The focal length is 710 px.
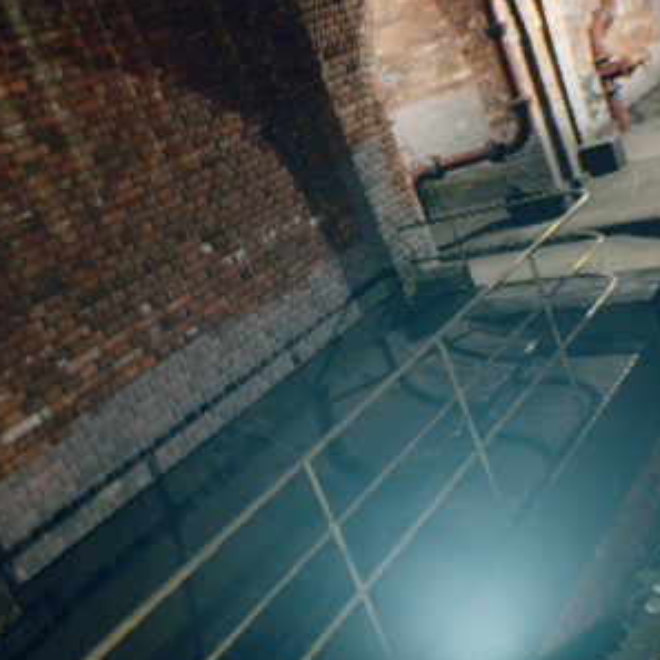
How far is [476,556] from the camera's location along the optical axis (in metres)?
4.41

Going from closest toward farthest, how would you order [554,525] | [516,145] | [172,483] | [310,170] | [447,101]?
[554,525]
[172,483]
[310,170]
[516,145]
[447,101]

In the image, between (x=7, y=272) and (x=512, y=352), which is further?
(x=512, y=352)

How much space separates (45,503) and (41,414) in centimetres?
60

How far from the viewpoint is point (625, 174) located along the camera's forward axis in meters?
10.4

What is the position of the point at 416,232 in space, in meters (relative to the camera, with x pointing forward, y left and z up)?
(7.79, -0.89, 1.07)

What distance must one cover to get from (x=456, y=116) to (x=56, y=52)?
7.94m

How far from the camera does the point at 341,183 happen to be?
23.3 feet

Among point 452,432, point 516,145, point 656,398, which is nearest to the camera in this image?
point 452,432

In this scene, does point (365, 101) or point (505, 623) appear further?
point (365, 101)

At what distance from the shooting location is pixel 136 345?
17.2 feet

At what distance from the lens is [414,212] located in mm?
7785

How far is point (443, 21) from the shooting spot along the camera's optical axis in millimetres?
10837

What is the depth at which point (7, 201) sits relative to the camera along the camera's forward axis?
458 centimetres

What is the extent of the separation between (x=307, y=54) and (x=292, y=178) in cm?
115

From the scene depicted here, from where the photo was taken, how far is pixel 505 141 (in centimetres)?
995

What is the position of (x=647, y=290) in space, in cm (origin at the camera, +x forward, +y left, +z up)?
(639, -263, 36)

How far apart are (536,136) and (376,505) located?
7.08 m

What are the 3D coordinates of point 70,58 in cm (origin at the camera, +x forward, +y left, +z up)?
(498, 194, 202)

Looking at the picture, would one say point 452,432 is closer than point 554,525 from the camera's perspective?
No

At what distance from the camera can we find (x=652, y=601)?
17.5ft

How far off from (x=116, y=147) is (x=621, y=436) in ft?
14.3

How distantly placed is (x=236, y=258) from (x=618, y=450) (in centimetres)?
329
